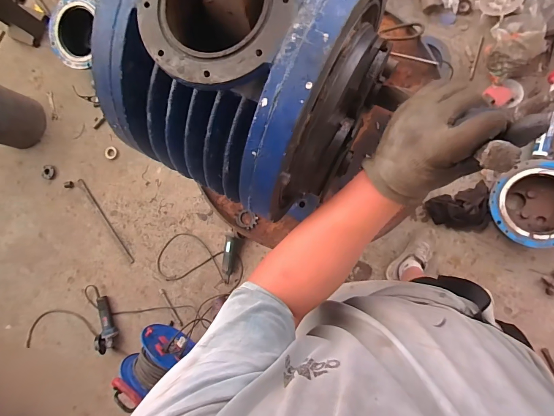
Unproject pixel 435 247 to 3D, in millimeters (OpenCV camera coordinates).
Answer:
(715, 178, 1445)

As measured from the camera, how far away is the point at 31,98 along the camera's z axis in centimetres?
165.5

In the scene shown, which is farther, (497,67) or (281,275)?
(497,67)

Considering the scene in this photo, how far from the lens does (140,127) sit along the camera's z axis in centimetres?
41.8

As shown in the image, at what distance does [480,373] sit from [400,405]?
119 millimetres

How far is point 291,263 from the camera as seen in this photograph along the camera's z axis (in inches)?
16.11

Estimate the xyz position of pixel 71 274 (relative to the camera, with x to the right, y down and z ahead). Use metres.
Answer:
(-1.189, 0.384, 1.806)

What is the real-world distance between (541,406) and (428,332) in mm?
108

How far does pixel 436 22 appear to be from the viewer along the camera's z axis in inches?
59.74

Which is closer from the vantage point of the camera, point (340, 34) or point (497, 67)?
point (340, 34)

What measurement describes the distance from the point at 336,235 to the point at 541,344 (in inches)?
60.62

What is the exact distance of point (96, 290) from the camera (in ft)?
5.735

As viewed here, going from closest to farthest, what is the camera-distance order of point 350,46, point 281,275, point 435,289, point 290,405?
point 290,405
point 350,46
point 281,275
point 435,289

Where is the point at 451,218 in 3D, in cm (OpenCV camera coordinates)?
(76.7, 4.7, 141.0)

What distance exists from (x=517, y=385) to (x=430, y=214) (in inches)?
49.65

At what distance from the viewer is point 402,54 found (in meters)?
0.670

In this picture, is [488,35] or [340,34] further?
[488,35]

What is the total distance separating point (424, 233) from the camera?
4.754ft

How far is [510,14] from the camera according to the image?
1.405 metres

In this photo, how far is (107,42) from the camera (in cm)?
35.9

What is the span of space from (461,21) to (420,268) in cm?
116.5

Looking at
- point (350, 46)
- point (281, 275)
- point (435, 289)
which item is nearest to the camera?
point (350, 46)

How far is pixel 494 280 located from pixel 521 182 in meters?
0.441
